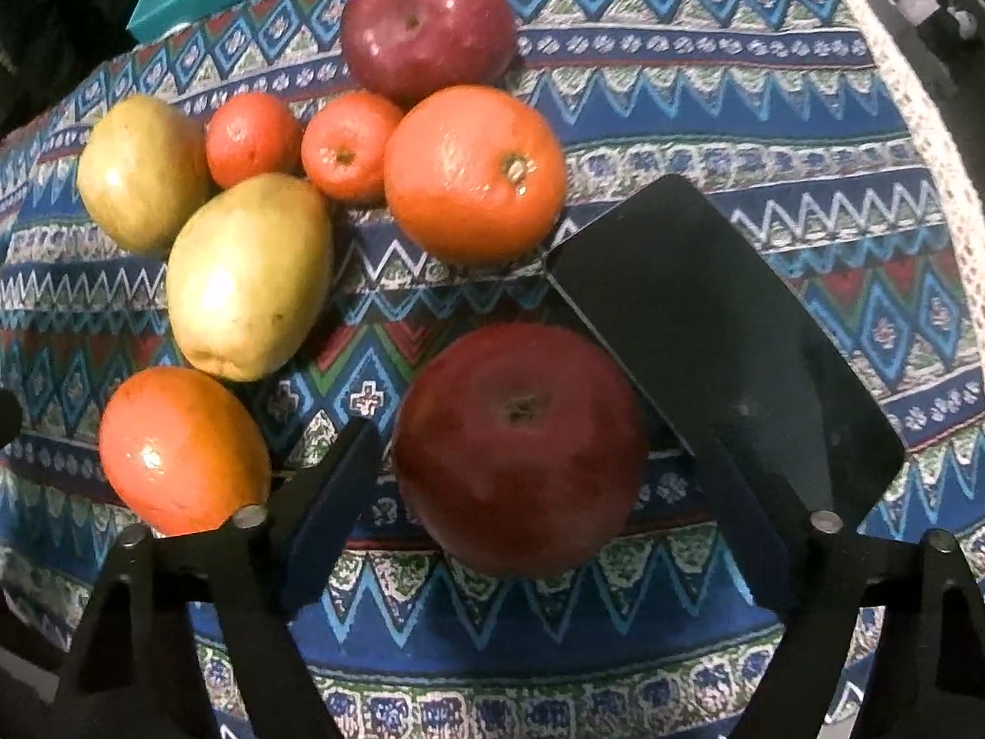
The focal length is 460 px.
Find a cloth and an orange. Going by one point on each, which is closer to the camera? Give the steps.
Cloth: at (725, 69), depth ≈ 19.8 cm
Orange: at (475, 180), depth ≈ 13.0 cm
Depths: 13.0 < 19.8
Closer: orange
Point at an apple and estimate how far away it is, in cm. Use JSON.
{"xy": [520, 450], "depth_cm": 9.5}
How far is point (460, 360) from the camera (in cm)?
11.1
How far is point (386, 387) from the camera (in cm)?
16.0
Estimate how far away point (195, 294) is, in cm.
11.2
